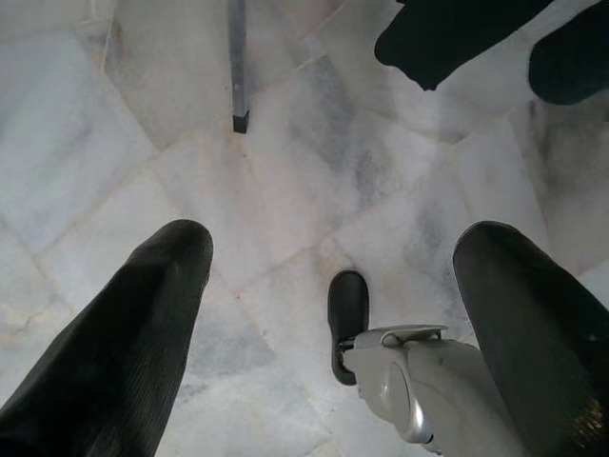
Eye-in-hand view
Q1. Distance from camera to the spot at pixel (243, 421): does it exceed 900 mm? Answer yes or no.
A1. no

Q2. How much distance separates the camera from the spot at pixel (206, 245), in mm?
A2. 101 mm

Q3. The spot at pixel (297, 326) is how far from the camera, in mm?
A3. 657 mm

